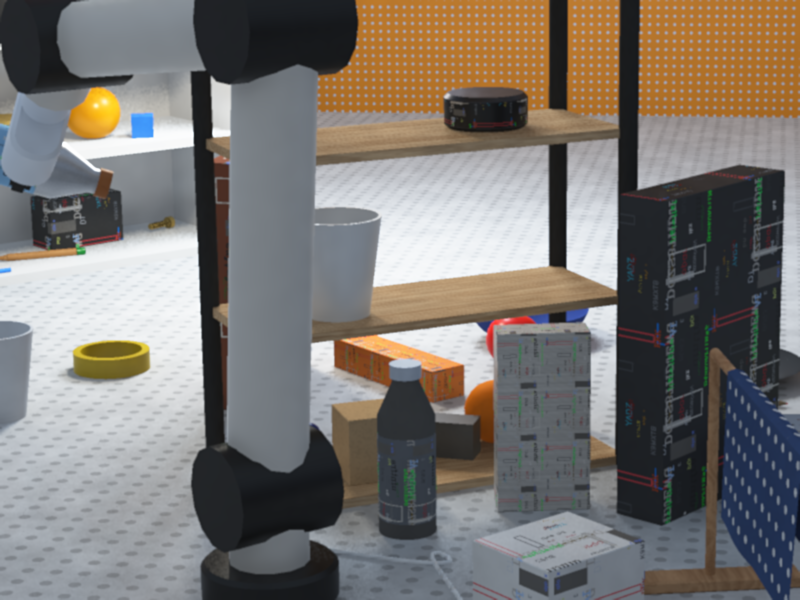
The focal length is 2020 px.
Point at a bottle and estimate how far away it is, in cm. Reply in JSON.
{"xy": [406, 456], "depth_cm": 188.6}
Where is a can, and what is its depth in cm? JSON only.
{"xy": [485, 109], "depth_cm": 200.4}
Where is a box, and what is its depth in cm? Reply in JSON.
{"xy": [542, 416], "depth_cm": 195.4}
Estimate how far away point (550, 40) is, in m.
2.140
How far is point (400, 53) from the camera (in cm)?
443.7
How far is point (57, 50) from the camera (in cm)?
184.4
